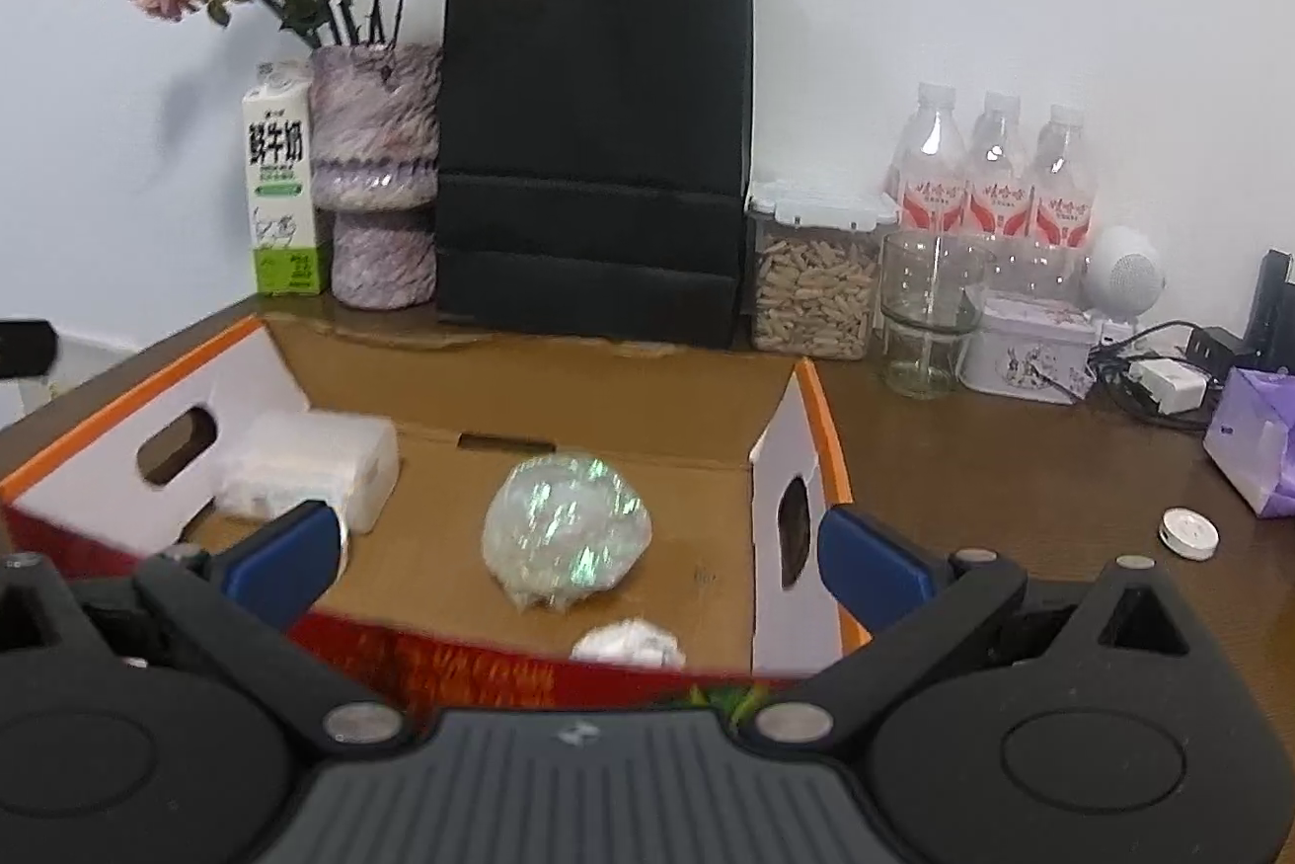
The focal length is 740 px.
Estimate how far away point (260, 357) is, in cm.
42.0
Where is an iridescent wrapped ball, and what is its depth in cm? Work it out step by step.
Pixel: (569, 532)
Edges: (503, 589), (618, 474)
Apparent size = sqrt((618 - 503)**2 + (589 - 474)**2) = 163 px
Actual size ~ 6.6 cm
Distance from the camera = focal length * actual size / apparent size = 740 * 6.6 / 163 = 30.0 cm
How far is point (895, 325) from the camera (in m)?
0.52
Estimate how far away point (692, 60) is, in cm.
51.7
